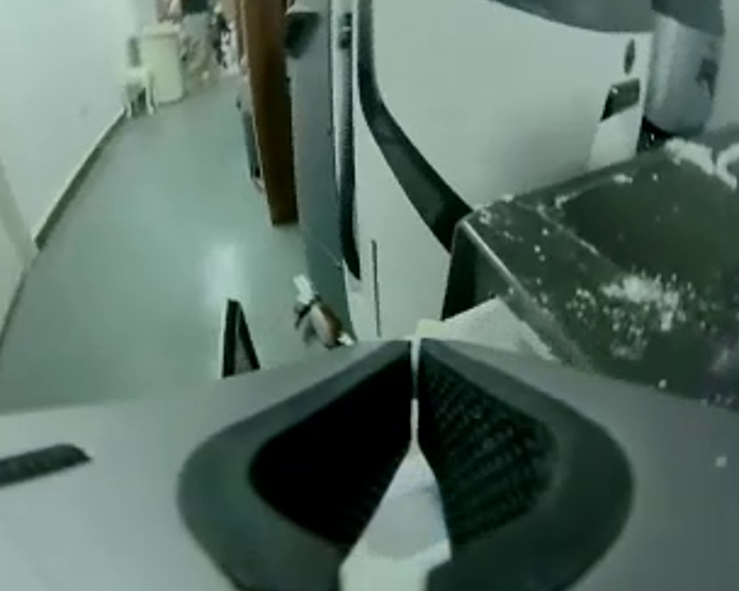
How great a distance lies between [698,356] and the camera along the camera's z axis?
0.13 meters

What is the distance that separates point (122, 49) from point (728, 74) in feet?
14.96

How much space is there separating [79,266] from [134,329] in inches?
23.34

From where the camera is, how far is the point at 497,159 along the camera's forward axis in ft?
1.33

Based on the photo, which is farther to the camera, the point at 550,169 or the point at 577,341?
the point at 550,169

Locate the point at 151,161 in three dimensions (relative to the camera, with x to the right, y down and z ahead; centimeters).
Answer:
(-154.7, -82.3, 229.4)

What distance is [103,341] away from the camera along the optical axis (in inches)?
49.37

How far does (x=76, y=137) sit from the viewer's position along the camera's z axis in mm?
2040

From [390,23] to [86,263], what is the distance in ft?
5.93

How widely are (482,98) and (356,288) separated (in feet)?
1.58

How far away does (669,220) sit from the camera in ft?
0.66

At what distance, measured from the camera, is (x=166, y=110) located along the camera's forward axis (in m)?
3.14

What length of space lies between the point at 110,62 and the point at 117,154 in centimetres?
104.0

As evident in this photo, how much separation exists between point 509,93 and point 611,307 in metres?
0.30

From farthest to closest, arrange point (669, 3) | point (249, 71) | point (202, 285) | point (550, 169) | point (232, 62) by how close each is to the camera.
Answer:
1. point (232, 62)
2. point (202, 285)
3. point (249, 71)
4. point (669, 3)
5. point (550, 169)

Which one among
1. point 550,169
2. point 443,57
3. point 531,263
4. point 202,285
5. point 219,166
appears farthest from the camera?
point 219,166

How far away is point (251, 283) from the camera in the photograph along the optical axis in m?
1.44

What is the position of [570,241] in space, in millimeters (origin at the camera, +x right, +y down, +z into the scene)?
(116, -25, 195)

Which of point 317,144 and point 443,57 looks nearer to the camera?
point 443,57

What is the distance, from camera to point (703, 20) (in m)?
0.53

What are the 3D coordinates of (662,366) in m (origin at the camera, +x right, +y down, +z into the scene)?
(0.119, 0.038, 0.134)

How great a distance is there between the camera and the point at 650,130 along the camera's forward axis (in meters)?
0.73

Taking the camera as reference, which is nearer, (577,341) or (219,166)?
(577,341)
